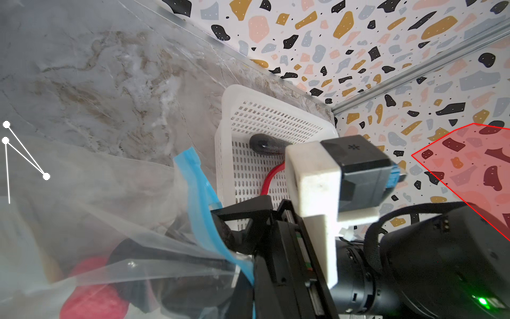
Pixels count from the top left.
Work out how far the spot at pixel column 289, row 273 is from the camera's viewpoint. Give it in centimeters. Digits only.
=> 11.4
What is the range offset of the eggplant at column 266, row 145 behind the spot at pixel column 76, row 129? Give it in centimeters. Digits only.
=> 15.2
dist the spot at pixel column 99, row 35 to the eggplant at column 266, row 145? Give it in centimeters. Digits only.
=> 31.3
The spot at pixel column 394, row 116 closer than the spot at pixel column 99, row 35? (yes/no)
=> No.
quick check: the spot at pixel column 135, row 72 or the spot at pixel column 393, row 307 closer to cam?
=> spot at pixel column 393, row 307
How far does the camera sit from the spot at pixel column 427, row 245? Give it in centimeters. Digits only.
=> 11.6
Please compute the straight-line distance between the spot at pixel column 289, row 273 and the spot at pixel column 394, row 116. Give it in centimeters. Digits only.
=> 74.6
